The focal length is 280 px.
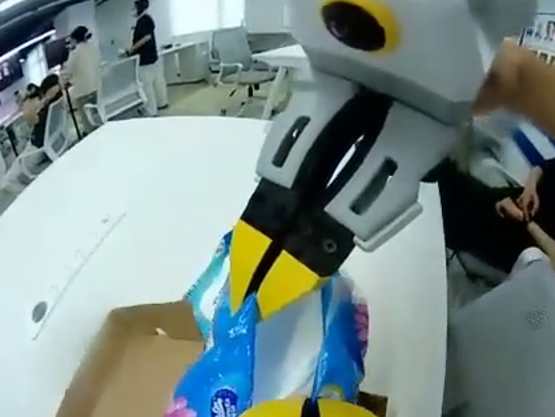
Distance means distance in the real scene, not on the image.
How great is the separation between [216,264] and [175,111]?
10.443 ft

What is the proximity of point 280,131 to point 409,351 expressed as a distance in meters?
0.286

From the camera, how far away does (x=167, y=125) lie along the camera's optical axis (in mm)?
818

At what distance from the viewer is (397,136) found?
0.103 metres

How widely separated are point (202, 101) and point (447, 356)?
3.476 meters

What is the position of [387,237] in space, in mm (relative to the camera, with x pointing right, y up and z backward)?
(45, -11, -109)

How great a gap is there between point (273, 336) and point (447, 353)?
289 mm

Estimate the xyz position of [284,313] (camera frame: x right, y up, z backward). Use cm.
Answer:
(0.3, -5.1, -13.0)

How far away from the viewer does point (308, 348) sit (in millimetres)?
119

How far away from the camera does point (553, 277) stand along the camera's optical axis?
179 mm

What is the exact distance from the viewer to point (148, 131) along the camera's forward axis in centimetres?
80.4

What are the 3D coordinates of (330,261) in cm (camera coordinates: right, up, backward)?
(2.1, -2.1, -10.8)

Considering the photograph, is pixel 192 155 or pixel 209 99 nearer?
pixel 192 155

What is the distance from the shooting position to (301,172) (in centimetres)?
11.9

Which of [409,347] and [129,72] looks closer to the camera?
[409,347]

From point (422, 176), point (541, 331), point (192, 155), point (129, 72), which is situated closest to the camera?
point (422, 176)

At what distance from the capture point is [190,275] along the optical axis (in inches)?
14.51

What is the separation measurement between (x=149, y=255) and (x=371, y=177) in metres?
0.387

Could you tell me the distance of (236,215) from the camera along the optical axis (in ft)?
1.508

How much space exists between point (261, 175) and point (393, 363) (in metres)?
0.264

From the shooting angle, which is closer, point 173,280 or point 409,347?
point 409,347

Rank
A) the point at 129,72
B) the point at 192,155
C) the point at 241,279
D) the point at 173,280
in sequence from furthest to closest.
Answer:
the point at 129,72
the point at 192,155
the point at 173,280
the point at 241,279

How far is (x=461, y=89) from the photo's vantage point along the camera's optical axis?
7.1cm
